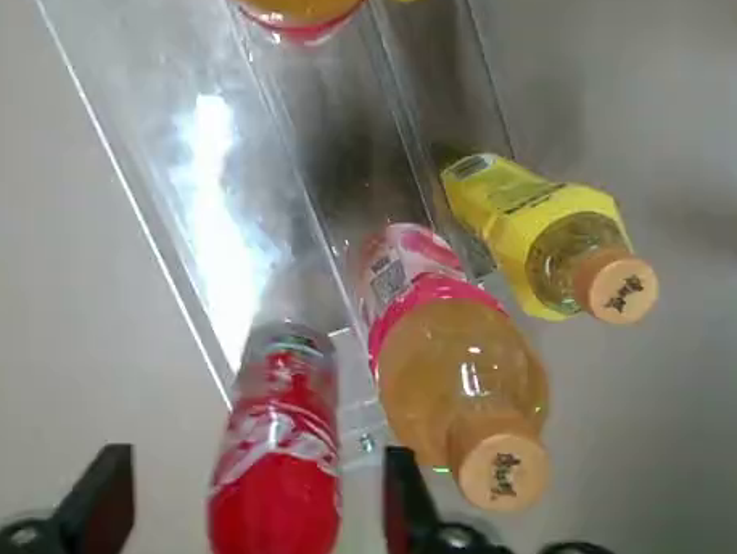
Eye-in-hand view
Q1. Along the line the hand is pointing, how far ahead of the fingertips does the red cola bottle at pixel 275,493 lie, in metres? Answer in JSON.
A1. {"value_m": 0.046}

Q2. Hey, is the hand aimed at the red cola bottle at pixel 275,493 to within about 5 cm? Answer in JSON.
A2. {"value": true}

